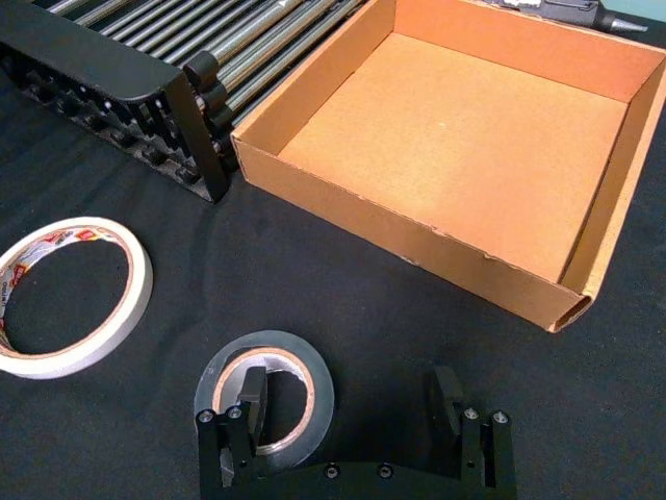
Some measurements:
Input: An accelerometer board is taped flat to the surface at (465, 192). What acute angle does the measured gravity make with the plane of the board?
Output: 89°
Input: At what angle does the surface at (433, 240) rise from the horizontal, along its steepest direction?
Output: 89°
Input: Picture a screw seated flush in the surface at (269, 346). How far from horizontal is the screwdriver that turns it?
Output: 77°
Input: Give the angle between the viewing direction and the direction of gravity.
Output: 33°
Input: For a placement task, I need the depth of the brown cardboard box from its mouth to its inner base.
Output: 37 millimeters
